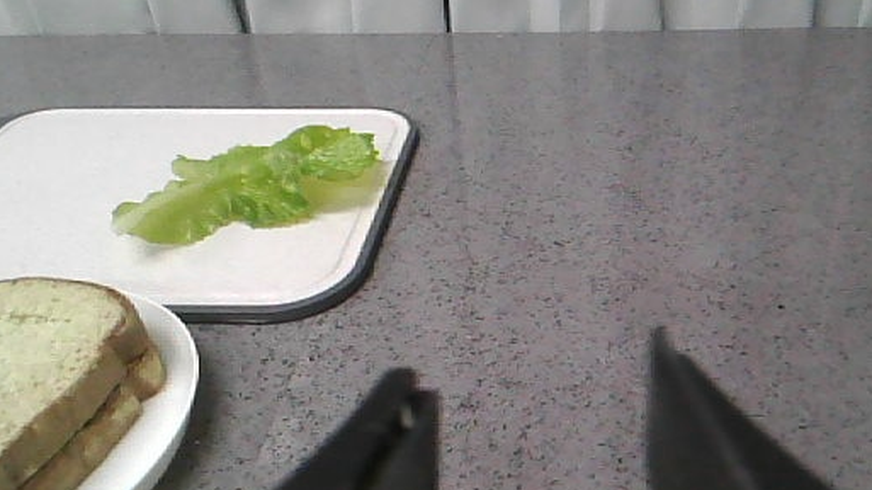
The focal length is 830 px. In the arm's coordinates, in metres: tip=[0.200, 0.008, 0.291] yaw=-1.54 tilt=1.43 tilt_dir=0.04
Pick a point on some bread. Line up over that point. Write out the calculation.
Bread: pixel (43, 349)
Going straight down, the gripper lands: below the picture
Gap right in the picture ≈ -0.213 m
Gap up in the picture ≈ 0.190 m
Picture right, in the arm's axes = (cos(yaw), sin(yaw)) = (cos(-1.54), sin(-1.54)) = (0.031, -1.000)
Picture up, in the arm's axes = (-sin(yaw), cos(yaw)) = (1.000, 0.031)
Move = gap right * picture right + gap up * picture up = -0.213 * (0.031, -1.000) + 0.190 * (1.000, 0.031) = (0.183, 0.219) m
Goal = tip + move = (0.200, 0.008) + (0.183, 0.219) = (0.383, 0.227) m
Distance to move = sqrt(0.183^2 + 0.219^2) = 0.285 m
Lined up already (within 0.02 m)? 0.285 >= 0.02, so no
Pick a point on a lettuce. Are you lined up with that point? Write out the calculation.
Lettuce: pixel (247, 184)
Going straight down, the gripper lands: below the picture
Gap right in the picture ≈ -0.183 m
Gap up in the picture ≈ 0.362 m
Picture right, in the arm's axes = (cos(yaw), sin(yaw)) = (cos(-1.54), sin(-1.54)) = (0.031, -1.000)
Picture up, in the arm's axes = (-sin(yaw), cos(yaw)) = (1.000, 0.031)
Move = gap right * picture right + gap up * picture up = -0.183 * (0.031, -1.000) + 0.362 * (1.000, 0.031) = (0.356, 0.194) m
Goal = tip + move = (0.200, 0.008) + (0.356, 0.194) = (0.556, 0.202) m
Distance to move = sqrt(0.356^2 + 0.194^2) = 0.405 m
Lined up (within 0.02 m)? 0.405 >= 0.02, so no
